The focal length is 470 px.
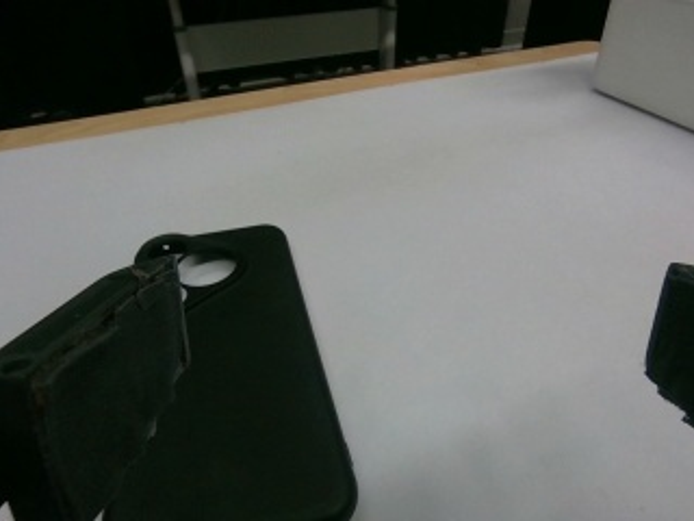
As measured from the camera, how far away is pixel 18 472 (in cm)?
5.9

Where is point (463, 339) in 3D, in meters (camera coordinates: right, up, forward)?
(0.052, -0.035, 0.208)

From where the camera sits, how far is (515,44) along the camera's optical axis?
251.8 cm

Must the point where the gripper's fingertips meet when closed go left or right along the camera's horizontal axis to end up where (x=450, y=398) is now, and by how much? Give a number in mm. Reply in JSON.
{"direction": "right", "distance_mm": 24}

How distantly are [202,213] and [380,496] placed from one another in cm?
19.4

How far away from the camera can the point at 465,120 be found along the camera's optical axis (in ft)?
1.29

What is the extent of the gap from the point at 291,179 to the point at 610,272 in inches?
7.91

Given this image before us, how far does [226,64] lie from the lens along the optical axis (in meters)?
1.63

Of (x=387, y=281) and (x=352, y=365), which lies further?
(x=387, y=281)

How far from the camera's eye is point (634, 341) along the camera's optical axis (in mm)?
205

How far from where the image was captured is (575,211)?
28.6 centimetres

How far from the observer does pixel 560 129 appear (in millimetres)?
381

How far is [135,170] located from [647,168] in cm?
36.2

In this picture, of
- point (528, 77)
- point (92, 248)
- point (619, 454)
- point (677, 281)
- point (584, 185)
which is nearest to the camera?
point (677, 281)

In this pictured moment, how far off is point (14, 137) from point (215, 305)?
12.78 inches

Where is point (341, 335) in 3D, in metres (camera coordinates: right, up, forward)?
(-0.002, -0.033, 0.210)

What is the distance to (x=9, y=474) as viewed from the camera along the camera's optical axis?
0.06m

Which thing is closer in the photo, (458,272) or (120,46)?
(458,272)

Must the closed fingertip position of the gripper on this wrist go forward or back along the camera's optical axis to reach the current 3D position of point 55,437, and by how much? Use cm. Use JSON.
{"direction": "back", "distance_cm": 5.3}

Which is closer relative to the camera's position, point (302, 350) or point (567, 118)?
point (302, 350)

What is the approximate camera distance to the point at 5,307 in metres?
0.23

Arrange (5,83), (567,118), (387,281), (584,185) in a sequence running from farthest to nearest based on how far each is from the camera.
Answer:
(5,83) > (567,118) > (584,185) > (387,281)

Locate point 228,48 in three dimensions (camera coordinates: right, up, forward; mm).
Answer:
(-396, 713, 1598)

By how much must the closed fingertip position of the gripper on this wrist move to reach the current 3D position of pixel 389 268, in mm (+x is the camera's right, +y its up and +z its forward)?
(6, 3, 134)

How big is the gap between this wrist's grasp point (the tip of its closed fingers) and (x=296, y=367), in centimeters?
8.9

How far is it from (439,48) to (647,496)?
2.53 metres

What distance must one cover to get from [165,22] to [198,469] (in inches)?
65.82
